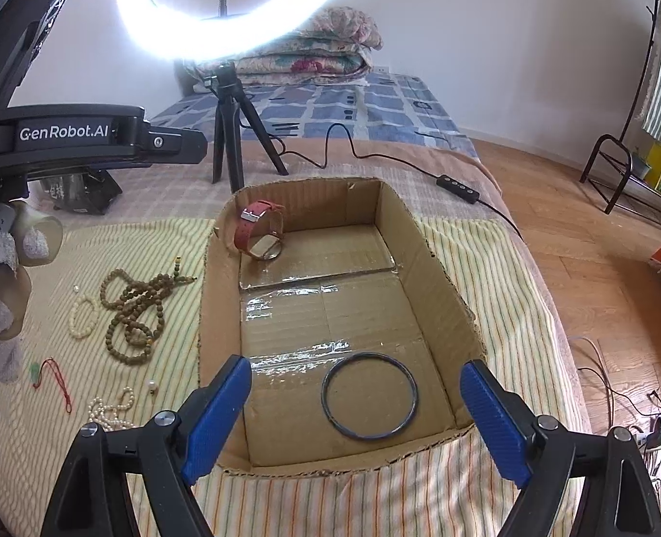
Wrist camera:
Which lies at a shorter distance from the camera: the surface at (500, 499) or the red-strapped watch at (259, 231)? The surface at (500, 499) is nearer.
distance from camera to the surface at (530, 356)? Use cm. Estimated at 22.6 cm.
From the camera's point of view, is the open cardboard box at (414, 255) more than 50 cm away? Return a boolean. false
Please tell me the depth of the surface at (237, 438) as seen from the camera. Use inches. That's 6.7 in.
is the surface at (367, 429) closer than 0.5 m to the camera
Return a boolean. true
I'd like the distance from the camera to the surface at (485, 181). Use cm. Close to 46.6 cm.
